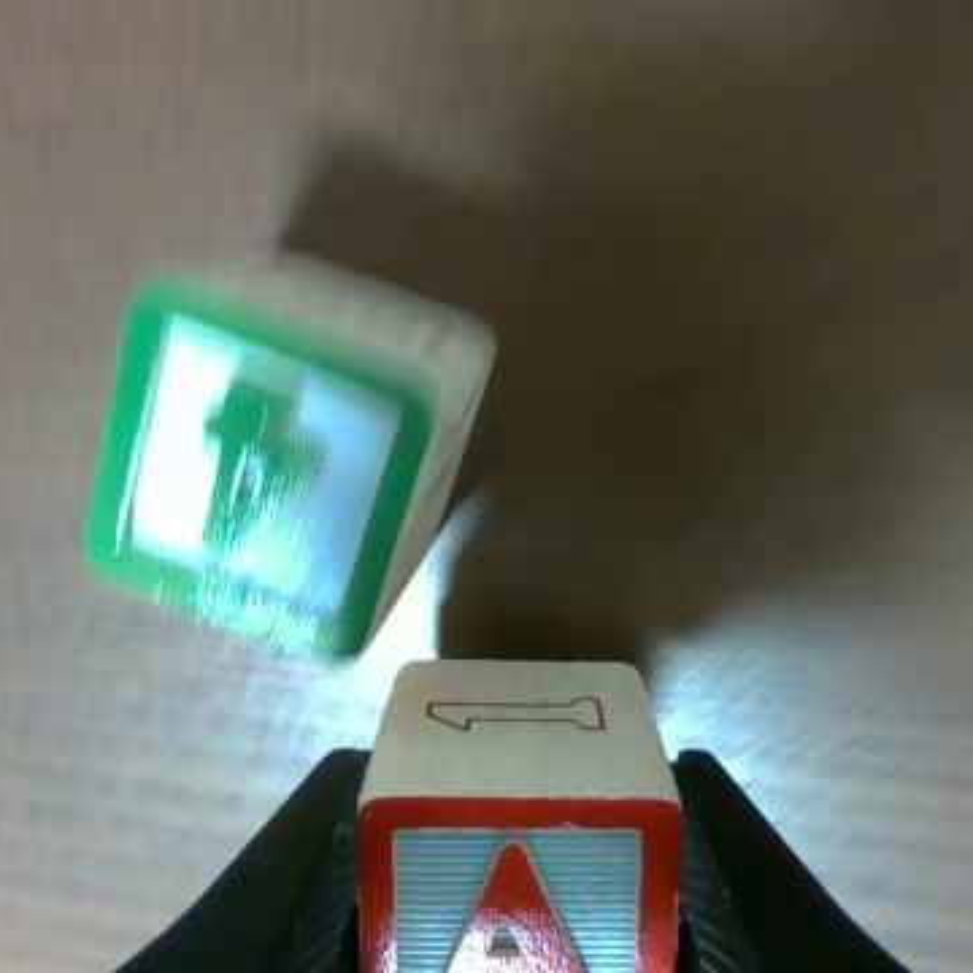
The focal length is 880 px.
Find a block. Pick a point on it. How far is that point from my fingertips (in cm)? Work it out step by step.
Where the fingertips would meet: at (502, 797), depth ≈ 9.5 cm
Block: at (520, 795), depth ≈ 8.0 cm
Forward = object depth − fingertip depth = 8.0 − 9.5 = -1.5 cm
Right of the fingertips ≈ 0.2 cm
Down from the fingertips ≈ -0.6 cm
Total distance = √(forward² + right² + down²) = √((-1.5)² + 0.2² + (-0.6)²) = 1.6 cm
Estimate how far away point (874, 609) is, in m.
0.107
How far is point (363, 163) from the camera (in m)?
0.100
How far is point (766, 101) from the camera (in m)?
0.093
